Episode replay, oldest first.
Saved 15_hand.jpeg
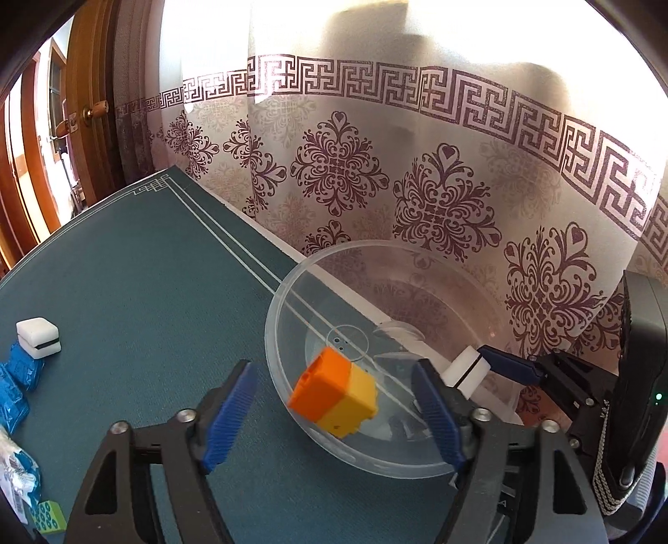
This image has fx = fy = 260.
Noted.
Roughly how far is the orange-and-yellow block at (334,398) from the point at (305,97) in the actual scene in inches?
11.8 in.

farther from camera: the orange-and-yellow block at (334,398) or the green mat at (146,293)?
The green mat.

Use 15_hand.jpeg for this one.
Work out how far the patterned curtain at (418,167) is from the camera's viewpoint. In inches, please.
8.4 in.

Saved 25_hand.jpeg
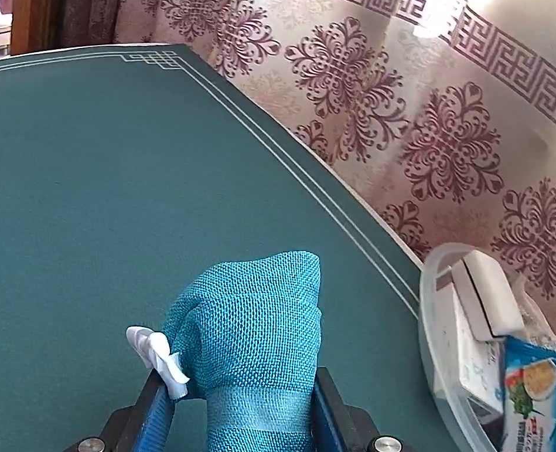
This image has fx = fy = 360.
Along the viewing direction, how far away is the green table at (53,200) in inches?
8.1 in.

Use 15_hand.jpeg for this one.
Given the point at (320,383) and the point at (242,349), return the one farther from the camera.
The point at (242,349).

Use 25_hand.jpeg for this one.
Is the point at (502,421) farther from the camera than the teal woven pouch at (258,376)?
Yes.

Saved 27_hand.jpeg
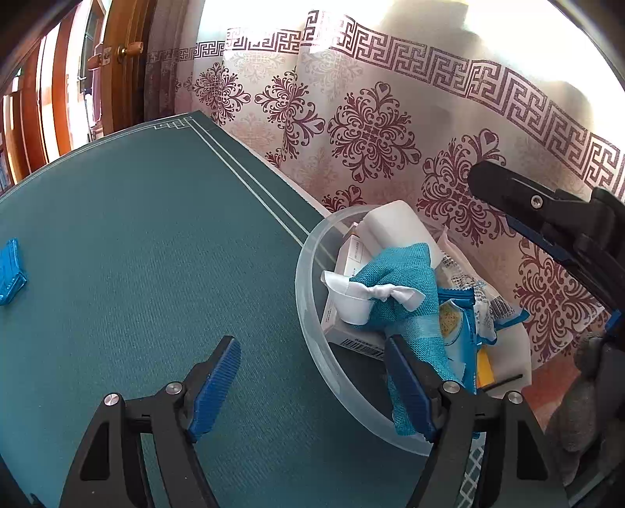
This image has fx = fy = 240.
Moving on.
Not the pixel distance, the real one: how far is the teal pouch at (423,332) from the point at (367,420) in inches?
2.0 in.

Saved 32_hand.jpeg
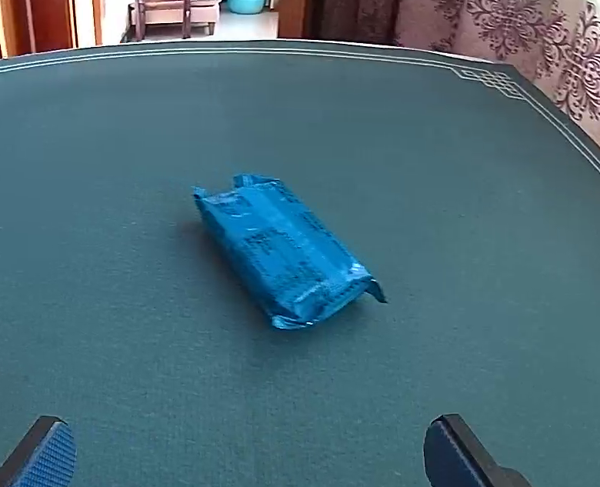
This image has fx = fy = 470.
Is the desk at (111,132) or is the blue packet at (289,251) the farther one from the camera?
The desk.

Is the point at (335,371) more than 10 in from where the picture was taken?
No.

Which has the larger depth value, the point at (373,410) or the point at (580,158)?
The point at (580,158).

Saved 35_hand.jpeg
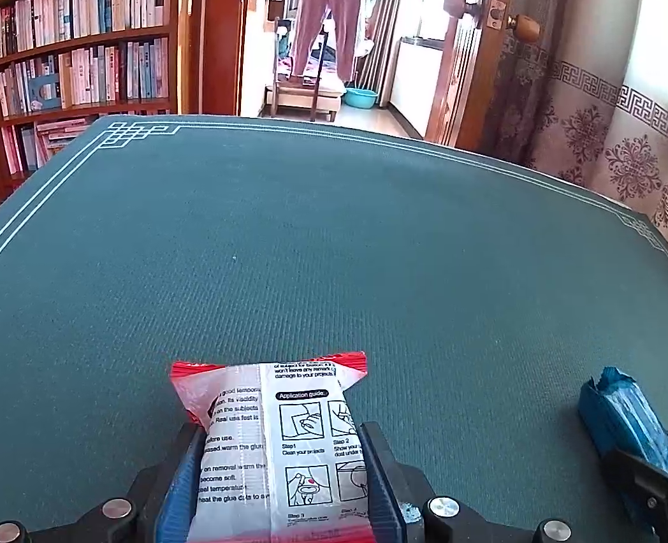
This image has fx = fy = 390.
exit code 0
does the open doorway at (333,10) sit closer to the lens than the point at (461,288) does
No.

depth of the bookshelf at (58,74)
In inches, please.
38.5 in.

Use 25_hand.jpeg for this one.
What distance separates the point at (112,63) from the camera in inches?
15.2 in.

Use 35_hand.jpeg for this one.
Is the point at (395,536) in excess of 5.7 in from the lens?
No.

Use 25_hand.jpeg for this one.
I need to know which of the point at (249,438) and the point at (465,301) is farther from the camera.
The point at (465,301).

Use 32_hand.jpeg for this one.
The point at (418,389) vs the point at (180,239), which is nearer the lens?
The point at (418,389).

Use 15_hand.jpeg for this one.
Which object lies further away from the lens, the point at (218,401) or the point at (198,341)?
The point at (198,341).

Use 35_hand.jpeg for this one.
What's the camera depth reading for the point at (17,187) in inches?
45.7 in.

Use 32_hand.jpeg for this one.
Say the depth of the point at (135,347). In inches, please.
7.0 in.

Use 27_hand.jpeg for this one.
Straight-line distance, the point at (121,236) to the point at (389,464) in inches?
11.1 in.

